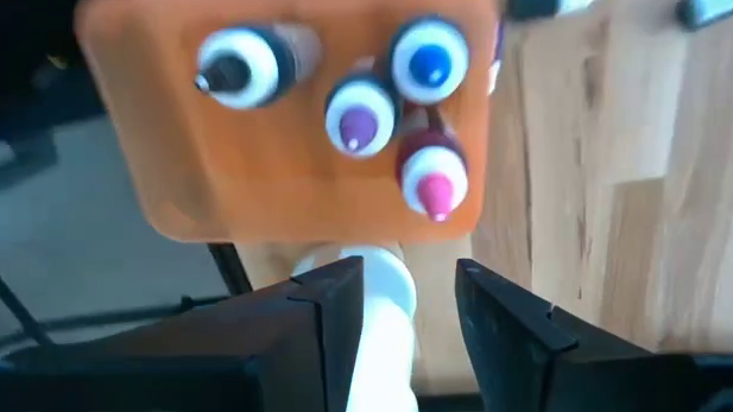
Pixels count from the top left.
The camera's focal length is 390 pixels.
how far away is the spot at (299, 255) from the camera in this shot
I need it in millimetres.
It's about 299 millimetres away.
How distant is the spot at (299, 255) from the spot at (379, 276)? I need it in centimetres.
6.8 centimetres or so.
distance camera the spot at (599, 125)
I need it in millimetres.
I'd estimate 238 millimetres.
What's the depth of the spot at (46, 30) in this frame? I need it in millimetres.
Roughly 237 millimetres.
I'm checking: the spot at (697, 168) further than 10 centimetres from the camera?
Yes
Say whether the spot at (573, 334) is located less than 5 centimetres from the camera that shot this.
No
